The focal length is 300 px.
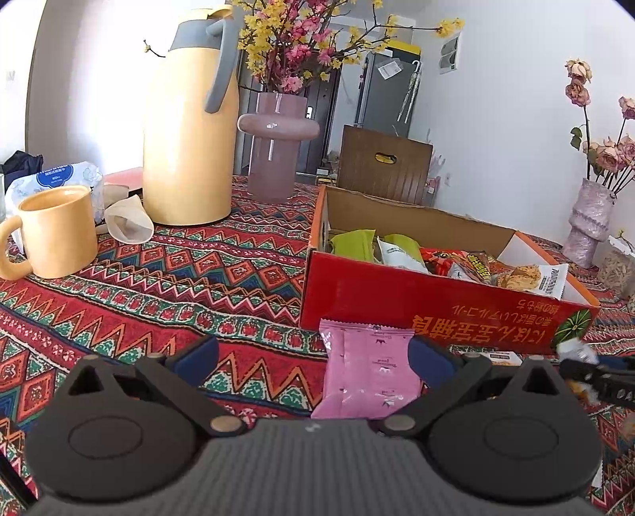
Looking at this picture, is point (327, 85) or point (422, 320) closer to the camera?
point (422, 320)

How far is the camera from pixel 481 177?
1424 mm

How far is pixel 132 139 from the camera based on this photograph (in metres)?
2.298

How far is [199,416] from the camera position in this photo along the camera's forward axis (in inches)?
2.37

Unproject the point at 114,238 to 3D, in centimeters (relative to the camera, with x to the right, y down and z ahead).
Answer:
(-23.5, -3.1, 29.2)

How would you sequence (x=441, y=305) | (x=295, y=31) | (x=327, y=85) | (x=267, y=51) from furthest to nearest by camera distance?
(x=327, y=85), (x=267, y=51), (x=295, y=31), (x=441, y=305)

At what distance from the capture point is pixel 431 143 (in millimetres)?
2189

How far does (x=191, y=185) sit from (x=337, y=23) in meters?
4.412

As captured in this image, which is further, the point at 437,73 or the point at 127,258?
the point at 437,73

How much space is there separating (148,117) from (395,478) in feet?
1.403

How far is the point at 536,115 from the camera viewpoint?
35.95 inches

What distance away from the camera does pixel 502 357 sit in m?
0.205

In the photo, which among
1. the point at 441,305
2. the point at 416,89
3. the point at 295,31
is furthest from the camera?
the point at 416,89

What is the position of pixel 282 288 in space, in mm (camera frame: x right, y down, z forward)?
(-31, 23, 285)

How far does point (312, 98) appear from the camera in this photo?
4.180 meters

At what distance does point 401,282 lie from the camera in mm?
204

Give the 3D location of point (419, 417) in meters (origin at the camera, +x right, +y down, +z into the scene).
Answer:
(0.025, 0.036, 0.061)

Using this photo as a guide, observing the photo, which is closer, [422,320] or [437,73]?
[422,320]

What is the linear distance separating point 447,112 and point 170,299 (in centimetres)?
232.6

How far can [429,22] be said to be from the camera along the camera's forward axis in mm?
2136

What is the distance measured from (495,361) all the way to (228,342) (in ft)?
0.700

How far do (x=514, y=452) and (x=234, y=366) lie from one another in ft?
0.577

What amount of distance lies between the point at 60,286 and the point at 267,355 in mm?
221
